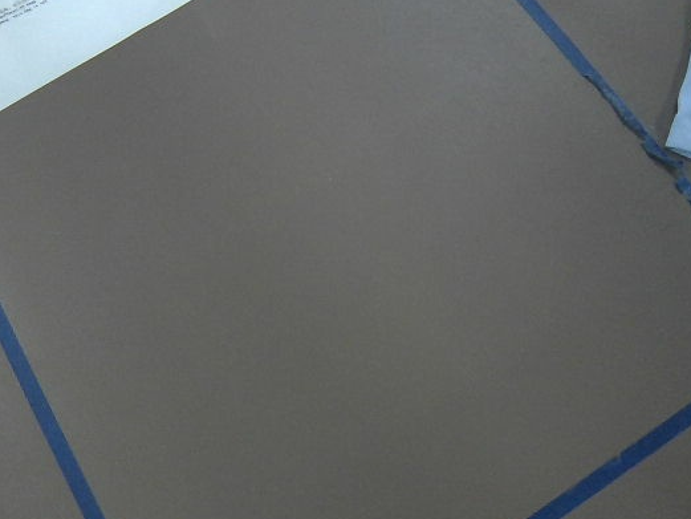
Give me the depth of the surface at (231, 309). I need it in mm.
That's 378mm.

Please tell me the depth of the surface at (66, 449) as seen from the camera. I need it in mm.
Close to 360mm.

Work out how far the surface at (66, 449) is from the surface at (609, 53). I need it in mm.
It's about 423mm.

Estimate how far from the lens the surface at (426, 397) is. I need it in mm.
360mm.

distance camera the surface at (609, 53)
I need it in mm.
Approximately 412mm.

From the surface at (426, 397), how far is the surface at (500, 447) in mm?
Just about 50mm.

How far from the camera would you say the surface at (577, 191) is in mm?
Around 389mm.

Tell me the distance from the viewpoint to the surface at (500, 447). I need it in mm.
The camera is 352mm from the surface at (500, 447).

